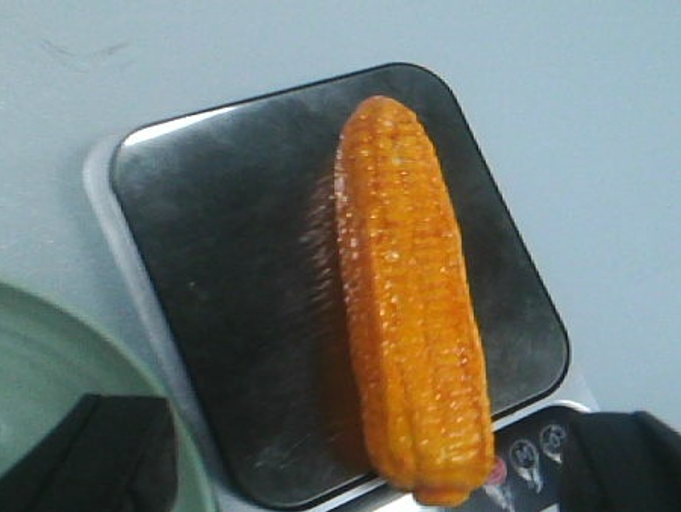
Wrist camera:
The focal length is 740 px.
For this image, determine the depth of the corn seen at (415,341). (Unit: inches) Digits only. 8.7
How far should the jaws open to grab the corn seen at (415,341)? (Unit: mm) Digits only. 40
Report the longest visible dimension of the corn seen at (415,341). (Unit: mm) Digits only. 134
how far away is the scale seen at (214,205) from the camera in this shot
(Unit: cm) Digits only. 25.5
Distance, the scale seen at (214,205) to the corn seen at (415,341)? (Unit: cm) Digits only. 8.7
